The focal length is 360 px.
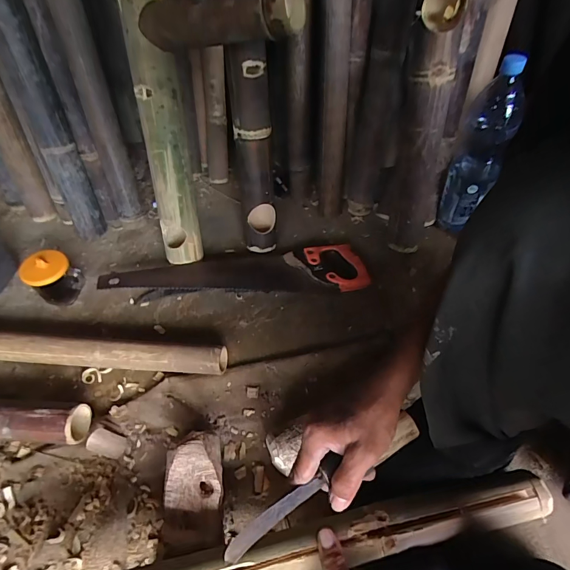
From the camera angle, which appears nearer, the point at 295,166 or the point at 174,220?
the point at 174,220

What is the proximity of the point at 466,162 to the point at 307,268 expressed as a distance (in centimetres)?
37.5

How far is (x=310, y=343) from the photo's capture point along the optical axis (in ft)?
2.073

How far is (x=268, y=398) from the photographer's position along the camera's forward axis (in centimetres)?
57.7

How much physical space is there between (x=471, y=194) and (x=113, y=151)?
27.42 inches

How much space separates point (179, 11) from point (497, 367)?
555 millimetres

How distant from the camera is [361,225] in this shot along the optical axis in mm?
814

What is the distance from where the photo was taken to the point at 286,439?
485mm

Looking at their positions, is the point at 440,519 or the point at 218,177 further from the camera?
the point at 218,177

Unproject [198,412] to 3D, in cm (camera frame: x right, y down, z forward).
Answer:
(-13.6, 20.0, 56.5)

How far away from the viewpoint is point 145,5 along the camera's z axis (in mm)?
489

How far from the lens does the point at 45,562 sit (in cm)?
45.3

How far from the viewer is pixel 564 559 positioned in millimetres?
448

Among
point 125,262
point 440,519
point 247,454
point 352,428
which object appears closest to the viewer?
point 352,428

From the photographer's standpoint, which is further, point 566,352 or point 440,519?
point 440,519

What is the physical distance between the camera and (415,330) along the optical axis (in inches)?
15.45

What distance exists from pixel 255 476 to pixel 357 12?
77.1 centimetres

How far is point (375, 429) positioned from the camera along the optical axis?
1.141 ft

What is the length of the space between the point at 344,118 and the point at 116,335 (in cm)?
59.0

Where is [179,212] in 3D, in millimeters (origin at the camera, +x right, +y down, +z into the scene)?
(-188, -130, 643)

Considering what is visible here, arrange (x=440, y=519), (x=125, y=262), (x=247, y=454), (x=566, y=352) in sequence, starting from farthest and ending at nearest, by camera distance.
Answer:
(x=125, y=262) > (x=247, y=454) > (x=440, y=519) > (x=566, y=352)

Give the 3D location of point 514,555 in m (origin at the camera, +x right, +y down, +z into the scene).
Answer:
(0.282, 0.332, 0.442)

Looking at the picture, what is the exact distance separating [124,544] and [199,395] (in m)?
0.208
